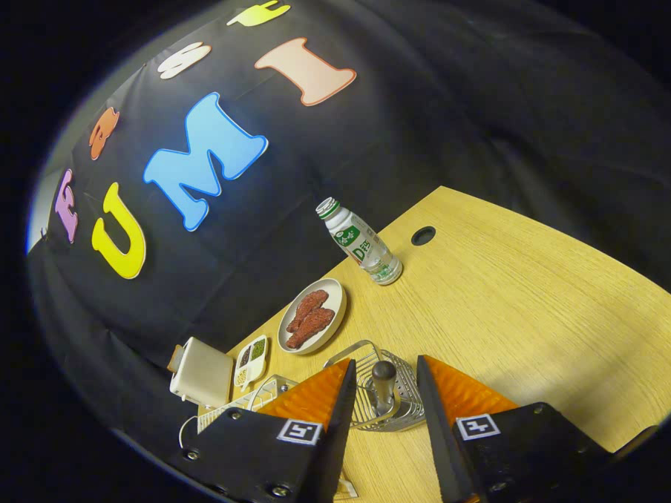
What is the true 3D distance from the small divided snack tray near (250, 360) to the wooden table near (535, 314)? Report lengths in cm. 61.0 centimeters
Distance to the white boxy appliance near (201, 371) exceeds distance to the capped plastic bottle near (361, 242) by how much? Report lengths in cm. 13.4 centimeters
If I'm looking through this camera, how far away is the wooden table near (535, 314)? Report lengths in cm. 17.8 centimeters
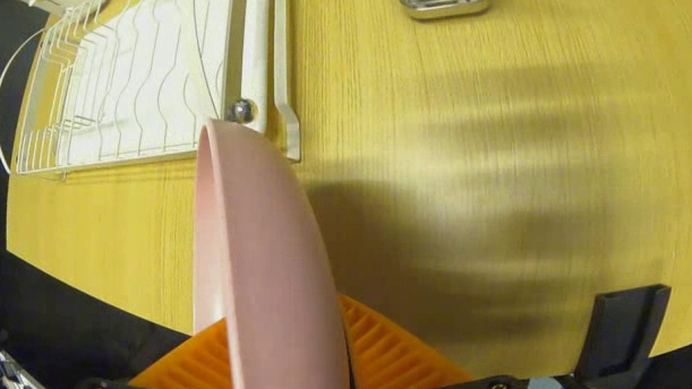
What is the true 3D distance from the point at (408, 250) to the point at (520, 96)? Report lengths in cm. 13.5 centimeters
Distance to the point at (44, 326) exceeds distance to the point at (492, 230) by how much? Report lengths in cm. 58.5 centimeters
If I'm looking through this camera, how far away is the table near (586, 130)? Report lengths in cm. 19.5 centimeters
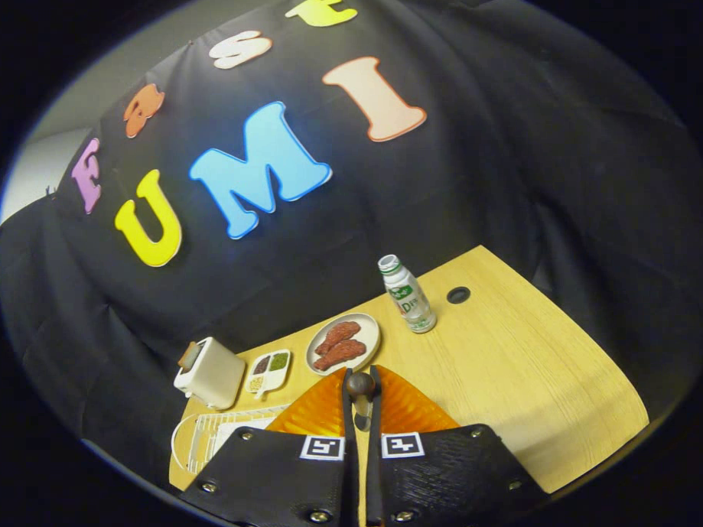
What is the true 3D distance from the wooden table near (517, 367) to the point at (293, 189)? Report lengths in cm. 64.5 centimeters
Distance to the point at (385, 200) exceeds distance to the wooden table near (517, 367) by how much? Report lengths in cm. 32.7 centimeters
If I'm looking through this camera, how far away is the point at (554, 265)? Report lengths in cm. 57.8 centimeters
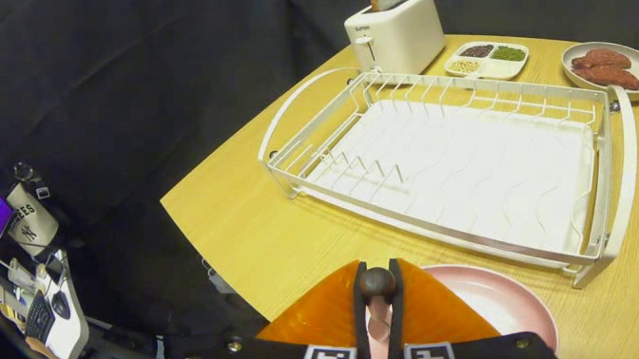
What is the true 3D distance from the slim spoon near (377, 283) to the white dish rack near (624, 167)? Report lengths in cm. 19.1 centimeters
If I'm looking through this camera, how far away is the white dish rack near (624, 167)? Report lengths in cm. 13.7 centimeters
